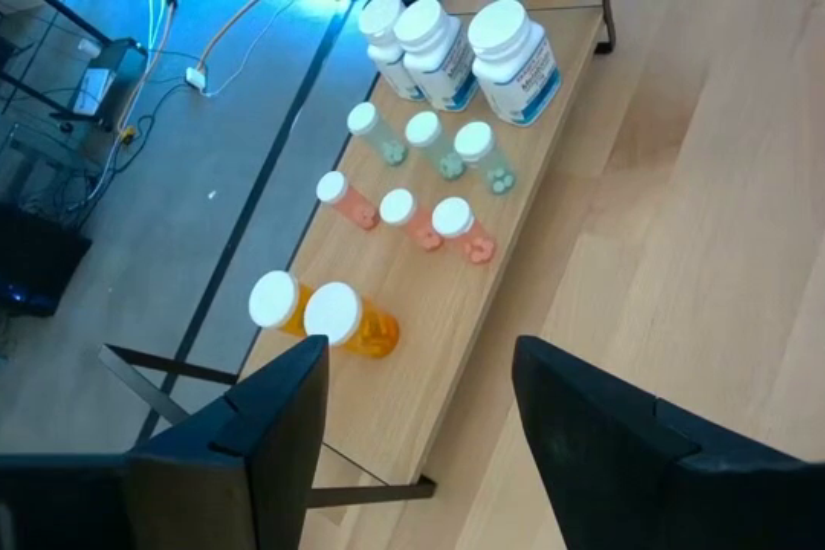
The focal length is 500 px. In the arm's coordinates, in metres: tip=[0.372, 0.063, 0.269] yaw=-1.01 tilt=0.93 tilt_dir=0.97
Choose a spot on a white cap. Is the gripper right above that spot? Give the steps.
White cap: pixel (332, 315)
Spot straight below the gripper: (592, 478)
Offset right in the picture: about -0.134 m
Offset up in the picture: about 0.102 m
Picture right, in the arm's axes = (cos(yaw), sin(yaw)) = (cos(-1.01), sin(-1.01)) = (0.532, -0.847)
Picture up, in the arm's axes = (-sin(yaw), cos(yaw)) = (0.847, 0.532)
Move = offset right * picture right + offset up * picture up = -0.134 * (0.532, -0.847) + 0.102 * (0.847, 0.532) = (0.015, 0.168) m
Target = tip + move = (0.372, 0.063) + (0.015, 0.168) = (0.387, 0.231) m
Distance to move = sqrt(0.015^2 + 0.168^2) = 0.169 m
Lined up (within 0.02 m)? 0.169 >= 0.02, so no
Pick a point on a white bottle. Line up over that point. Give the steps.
White bottle: pixel (515, 67)
Spot straight below the gripper: (592, 478)
Offset right in the picture: about 0.014 m, ignoring height (the point only appears left of the landing spot because of the viewpoint)
Offset up in the picture: about 0.255 m
Picture right, in the arm's axes = (cos(yaw), sin(yaw)) = (cos(-1.01), sin(-1.01)) = (0.532, -0.847)
Picture up, in the arm's axes = (-sin(yaw), cos(yaw)) = (0.847, 0.532)
Move = offset right * picture right + offset up * picture up = 0.014 * (0.532, -0.847) + 0.255 * (0.847, 0.532) = (0.223, 0.124) m
Target = tip + move = (0.372, 0.063) + (0.223, 0.124) = (0.595, 0.187) m
Distance to move = sqrt(0.223^2 + 0.124^2) = 0.255 m
Lined up before the move (within 0.02 m)? 0.255 >= 0.02, so no
